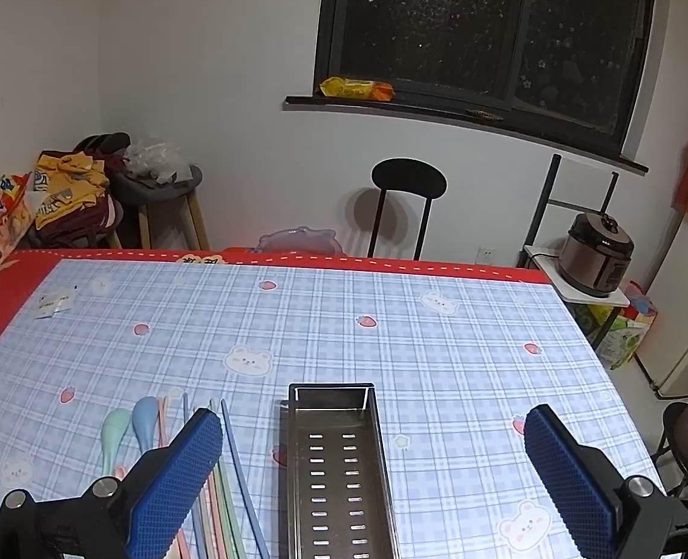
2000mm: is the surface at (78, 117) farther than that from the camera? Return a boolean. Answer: False
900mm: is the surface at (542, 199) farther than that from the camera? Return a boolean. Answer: True
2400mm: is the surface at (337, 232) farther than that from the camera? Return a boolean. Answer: False
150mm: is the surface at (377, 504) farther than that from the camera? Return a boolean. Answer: True
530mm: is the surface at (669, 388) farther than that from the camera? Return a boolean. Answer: True
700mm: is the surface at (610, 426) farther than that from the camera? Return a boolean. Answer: False
